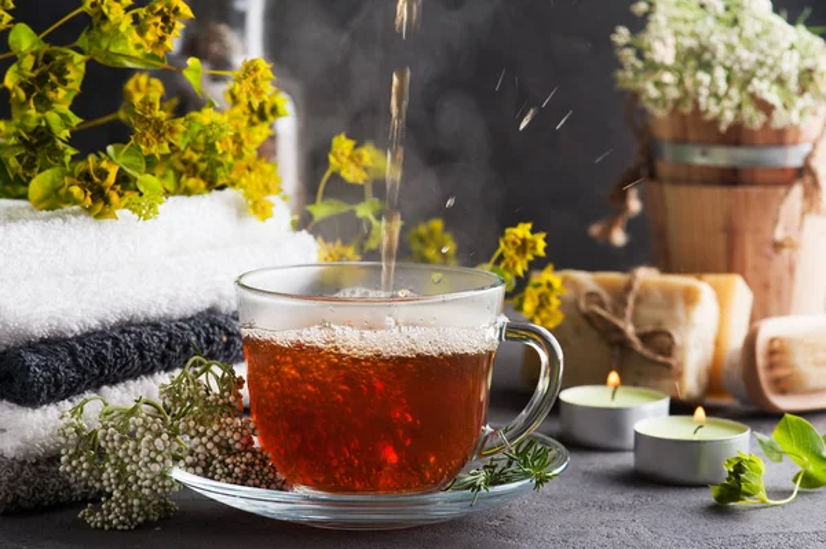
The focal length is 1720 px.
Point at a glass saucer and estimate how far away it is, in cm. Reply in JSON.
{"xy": [365, 505], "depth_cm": 54.1}
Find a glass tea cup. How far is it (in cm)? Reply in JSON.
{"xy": [380, 373], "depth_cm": 54.9}
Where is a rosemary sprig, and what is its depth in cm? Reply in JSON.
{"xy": [510, 469], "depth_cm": 57.9}
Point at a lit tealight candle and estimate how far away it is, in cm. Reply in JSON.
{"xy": [687, 447], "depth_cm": 62.8}
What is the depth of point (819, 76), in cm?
84.4
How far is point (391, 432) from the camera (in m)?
0.551
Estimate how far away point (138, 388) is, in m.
0.613
